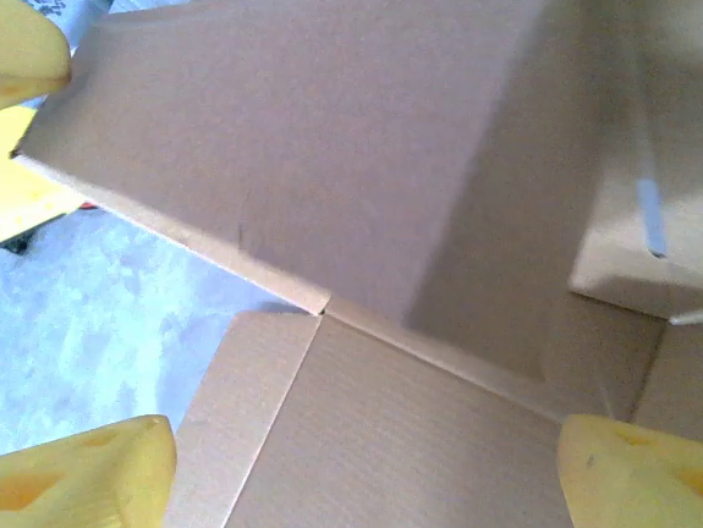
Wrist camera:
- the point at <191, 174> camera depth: 79 mm.
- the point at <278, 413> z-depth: 245 mm.
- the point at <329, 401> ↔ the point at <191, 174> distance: 172 mm.
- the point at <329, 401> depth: 231 mm.
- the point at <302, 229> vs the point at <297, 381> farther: The point at <297, 381>.
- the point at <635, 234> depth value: 115 mm.
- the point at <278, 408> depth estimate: 247 mm.
